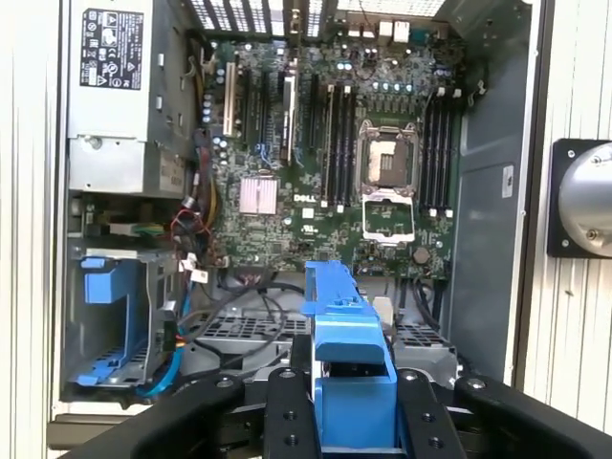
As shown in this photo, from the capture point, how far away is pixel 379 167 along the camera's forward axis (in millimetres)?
477

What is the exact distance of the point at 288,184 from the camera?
18.70 inches

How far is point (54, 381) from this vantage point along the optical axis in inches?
12.63

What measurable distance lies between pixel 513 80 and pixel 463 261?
206 millimetres

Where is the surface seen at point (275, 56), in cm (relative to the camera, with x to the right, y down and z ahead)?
(-3.7, -22.1, 46.8)

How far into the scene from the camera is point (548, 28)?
1.075ft

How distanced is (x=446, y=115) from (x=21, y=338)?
0.626 meters

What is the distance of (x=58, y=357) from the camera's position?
12.62 inches

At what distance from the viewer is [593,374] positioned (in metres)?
0.527

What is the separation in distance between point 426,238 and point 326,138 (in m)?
0.180

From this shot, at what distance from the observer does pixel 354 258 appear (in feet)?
1.590

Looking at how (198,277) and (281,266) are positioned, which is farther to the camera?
(281,266)

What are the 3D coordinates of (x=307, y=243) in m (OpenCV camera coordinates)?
(0.002, 0.011, 0.480)

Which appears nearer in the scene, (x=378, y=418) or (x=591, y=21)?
(x=378, y=418)

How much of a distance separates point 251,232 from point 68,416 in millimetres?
261

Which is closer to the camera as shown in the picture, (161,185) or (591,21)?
(161,185)

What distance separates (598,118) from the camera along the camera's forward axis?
513 millimetres

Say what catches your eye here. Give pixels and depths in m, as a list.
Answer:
- motherboard [326,153]: 0.474 m
- blue bracket [349,354]: 0.108 m
